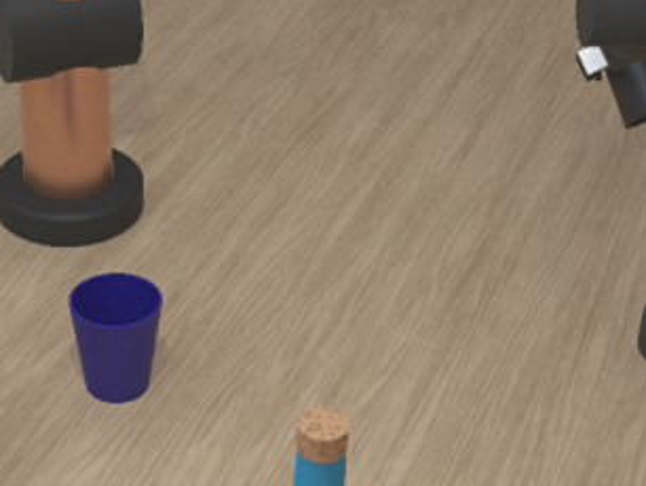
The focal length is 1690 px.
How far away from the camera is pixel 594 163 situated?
1.684 m

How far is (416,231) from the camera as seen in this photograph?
156.8 cm

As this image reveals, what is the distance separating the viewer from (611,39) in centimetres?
135.5

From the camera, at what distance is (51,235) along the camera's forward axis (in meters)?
1.505

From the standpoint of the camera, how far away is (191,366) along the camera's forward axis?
138.4cm

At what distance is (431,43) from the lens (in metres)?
1.882
